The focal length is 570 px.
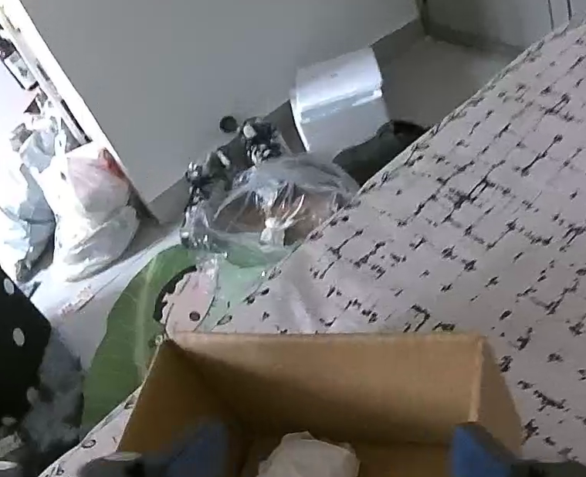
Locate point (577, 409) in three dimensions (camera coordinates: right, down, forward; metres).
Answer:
(0.143, 0.084, 0.255)

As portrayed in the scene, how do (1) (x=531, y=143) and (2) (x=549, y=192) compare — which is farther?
(1) (x=531, y=143)

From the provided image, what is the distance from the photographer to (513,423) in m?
0.220

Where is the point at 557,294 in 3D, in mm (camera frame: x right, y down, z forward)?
(151, 31, 306)

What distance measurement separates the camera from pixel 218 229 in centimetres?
109.9

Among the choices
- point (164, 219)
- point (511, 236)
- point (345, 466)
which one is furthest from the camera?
point (164, 219)

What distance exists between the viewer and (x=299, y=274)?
15.30 inches

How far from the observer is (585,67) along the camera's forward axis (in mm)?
428

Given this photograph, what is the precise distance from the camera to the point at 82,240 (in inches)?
50.86

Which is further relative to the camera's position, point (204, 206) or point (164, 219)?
point (164, 219)

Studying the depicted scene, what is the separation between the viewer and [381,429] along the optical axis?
265 mm

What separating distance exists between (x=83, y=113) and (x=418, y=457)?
1.176m

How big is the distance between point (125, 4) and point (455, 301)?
105.8 centimetres

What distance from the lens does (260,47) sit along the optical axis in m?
1.335

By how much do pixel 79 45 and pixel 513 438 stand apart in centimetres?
115.0

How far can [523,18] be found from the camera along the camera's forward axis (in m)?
1.245

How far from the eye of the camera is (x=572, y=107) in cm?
39.9

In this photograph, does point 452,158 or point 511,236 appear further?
point 452,158

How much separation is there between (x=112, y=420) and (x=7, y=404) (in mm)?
853

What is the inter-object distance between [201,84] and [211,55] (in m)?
0.072

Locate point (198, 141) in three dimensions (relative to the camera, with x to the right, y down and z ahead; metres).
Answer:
(-0.227, -0.231, 1.353)

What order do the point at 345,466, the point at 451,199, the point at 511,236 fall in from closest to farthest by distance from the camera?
the point at 345,466 < the point at 511,236 < the point at 451,199

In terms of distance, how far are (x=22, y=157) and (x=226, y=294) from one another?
2.213 feet
